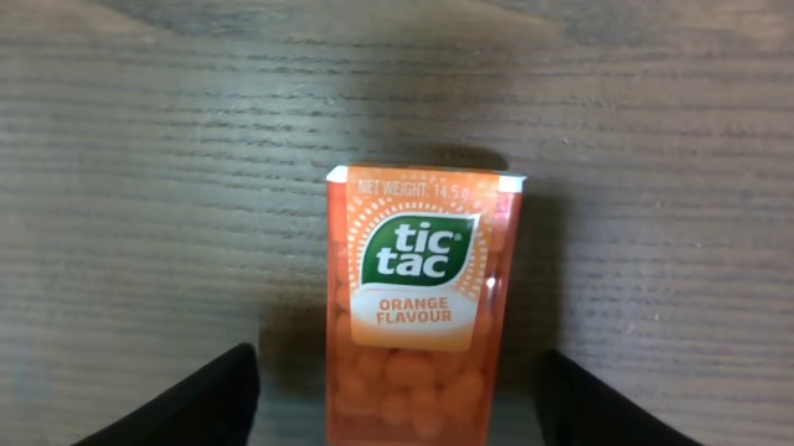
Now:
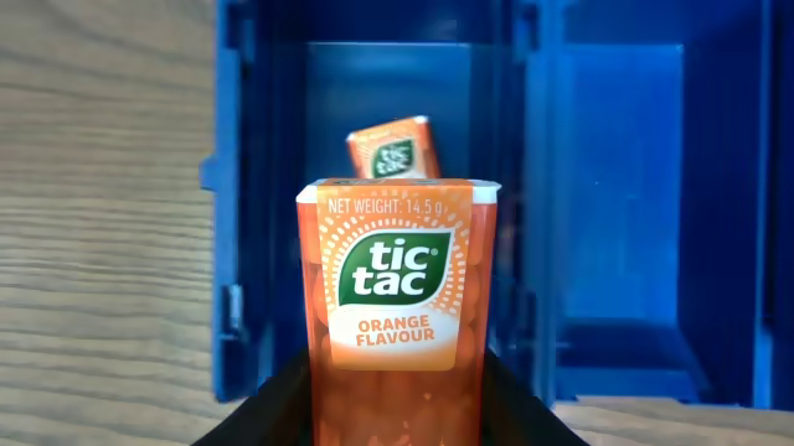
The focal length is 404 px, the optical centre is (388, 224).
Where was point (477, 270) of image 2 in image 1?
moved
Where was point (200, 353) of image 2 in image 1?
out of view
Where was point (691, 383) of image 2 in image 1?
out of view
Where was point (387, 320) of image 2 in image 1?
moved
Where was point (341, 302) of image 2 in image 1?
moved
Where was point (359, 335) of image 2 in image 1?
moved
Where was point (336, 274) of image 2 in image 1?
moved
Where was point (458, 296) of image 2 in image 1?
moved
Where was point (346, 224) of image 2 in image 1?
moved
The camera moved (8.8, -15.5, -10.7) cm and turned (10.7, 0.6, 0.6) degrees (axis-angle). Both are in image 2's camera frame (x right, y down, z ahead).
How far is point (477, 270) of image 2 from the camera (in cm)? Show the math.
Same point in image 1: it moved, so can't triangulate
Depth ≈ 7.3 cm
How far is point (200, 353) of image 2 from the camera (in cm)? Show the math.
Same point in image 1: out of view, so can't triangulate
Depth ≈ 20.3 cm
